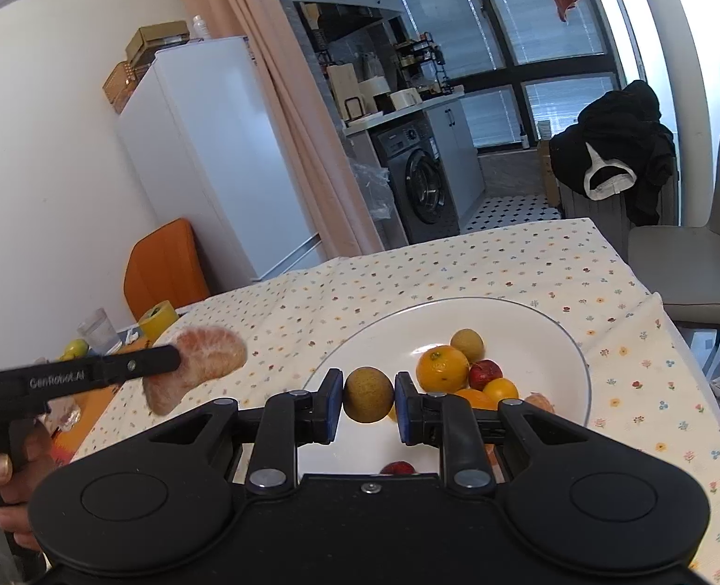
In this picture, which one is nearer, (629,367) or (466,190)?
(629,367)

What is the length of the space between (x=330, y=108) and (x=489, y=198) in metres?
1.694

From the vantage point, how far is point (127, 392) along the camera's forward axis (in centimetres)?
44.0

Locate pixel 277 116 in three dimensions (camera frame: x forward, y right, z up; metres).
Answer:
(1.116, -0.302, 0.634)

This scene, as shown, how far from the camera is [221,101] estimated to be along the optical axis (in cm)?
96.1

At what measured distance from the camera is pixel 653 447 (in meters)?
0.140

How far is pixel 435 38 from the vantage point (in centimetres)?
218.7

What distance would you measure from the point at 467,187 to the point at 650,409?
7.821 feet

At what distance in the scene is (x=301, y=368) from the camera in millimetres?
353

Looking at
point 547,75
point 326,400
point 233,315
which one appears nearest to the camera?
point 326,400

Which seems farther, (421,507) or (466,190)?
(466,190)

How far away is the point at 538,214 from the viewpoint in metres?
2.071

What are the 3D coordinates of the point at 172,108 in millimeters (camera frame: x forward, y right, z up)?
(856, -586, 569)

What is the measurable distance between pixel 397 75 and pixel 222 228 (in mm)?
2148

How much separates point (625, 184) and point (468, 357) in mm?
934

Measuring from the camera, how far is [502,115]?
2.277 meters

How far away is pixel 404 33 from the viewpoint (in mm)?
2235

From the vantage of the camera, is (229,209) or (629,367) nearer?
(629,367)

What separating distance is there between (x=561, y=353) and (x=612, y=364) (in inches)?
1.98

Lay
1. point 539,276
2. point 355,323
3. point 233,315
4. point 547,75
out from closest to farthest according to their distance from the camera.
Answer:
1. point 539,276
2. point 355,323
3. point 233,315
4. point 547,75

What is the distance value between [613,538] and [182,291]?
1.294 m

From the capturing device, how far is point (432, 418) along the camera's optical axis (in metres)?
0.093

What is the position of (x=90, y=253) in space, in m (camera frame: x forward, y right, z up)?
(1.079, -1.084, 0.159)
